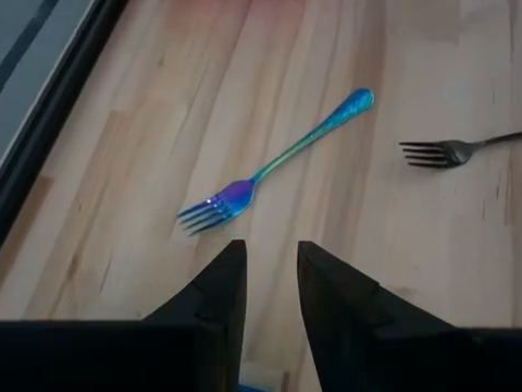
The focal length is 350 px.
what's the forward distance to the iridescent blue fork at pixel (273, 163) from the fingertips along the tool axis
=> around 18.9 centimetres
